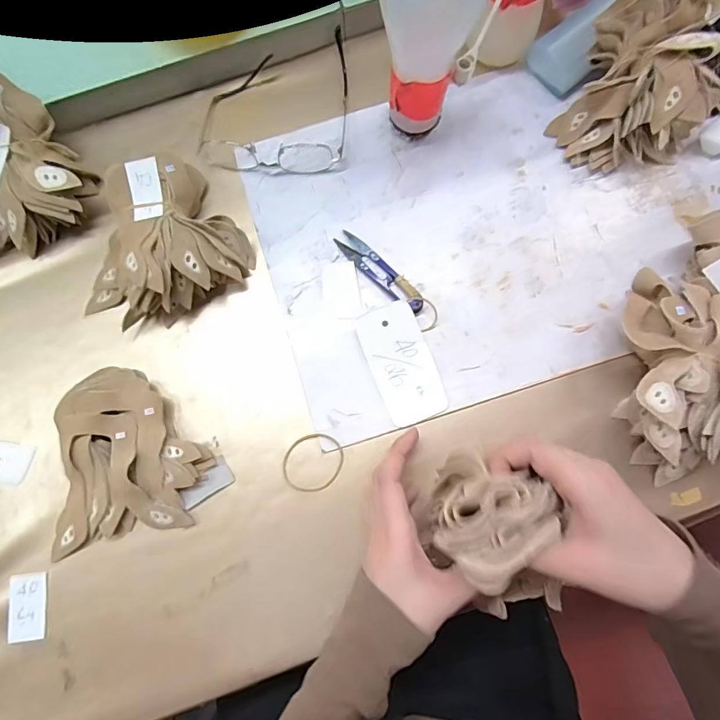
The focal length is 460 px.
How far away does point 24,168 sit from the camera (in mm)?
396

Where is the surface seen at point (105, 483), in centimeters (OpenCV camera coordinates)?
(-20.7, 10.1, 37.4)

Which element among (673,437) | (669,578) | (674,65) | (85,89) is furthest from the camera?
(85,89)

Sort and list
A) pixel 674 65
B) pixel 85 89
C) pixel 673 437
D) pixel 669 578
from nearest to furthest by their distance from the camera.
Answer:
pixel 669 578, pixel 673 437, pixel 674 65, pixel 85 89

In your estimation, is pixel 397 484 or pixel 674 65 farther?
pixel 674 65

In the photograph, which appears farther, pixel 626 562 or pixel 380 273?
pixel 380 273

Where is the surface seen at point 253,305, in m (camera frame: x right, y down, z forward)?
(-0.097, -0.050, 0.418)

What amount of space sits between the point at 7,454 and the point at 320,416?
0.27m

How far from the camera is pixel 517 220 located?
42.3cm

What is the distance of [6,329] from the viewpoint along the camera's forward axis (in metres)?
0.41

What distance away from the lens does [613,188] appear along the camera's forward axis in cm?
42.3

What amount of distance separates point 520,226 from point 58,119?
1.437ft

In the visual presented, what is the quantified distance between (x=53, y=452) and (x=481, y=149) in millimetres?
471

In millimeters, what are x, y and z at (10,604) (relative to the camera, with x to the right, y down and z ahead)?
(-279, 196, 367)

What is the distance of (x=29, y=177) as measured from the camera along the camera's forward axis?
1.287 ft

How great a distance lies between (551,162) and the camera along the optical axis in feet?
1.42

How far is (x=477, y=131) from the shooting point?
0.43 m

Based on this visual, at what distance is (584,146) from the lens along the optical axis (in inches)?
16.50

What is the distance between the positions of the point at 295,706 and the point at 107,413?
26.0cm

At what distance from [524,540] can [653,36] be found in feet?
1.34

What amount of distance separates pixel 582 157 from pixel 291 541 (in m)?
0.43

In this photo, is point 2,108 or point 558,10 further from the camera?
point 558,10

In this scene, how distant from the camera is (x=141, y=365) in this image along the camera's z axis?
16.01 inches
